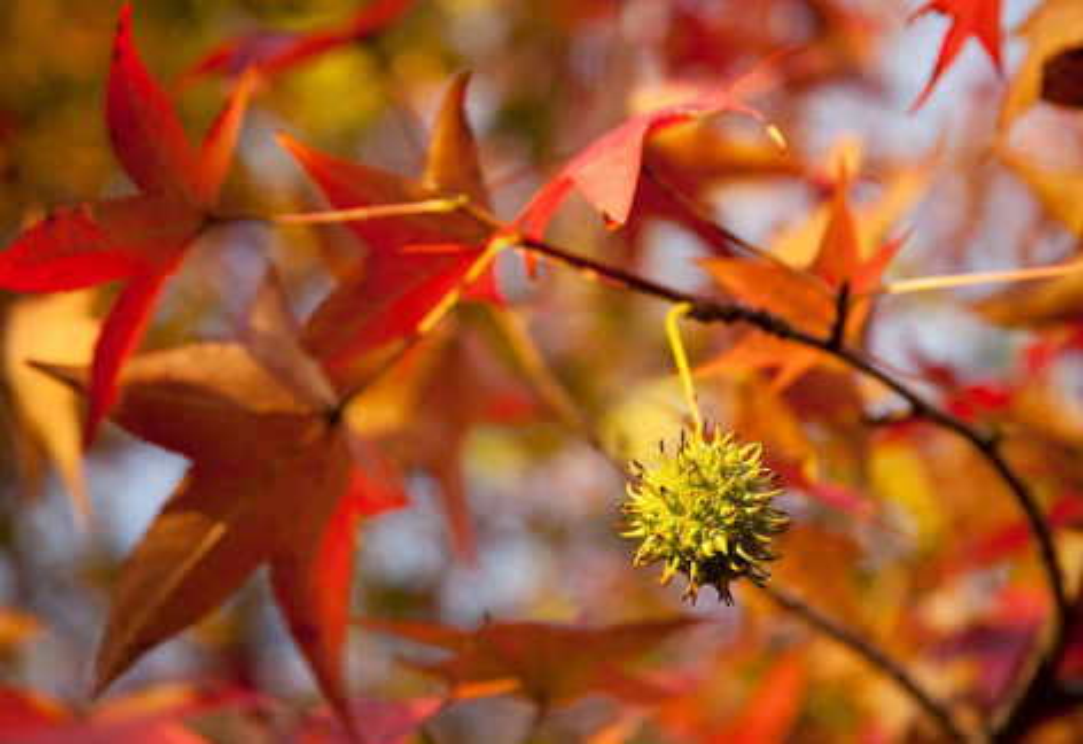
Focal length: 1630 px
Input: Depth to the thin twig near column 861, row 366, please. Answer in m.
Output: 0.328
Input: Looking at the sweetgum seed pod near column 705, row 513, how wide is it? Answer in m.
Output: 0.034
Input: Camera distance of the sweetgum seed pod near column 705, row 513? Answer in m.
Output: 0.305
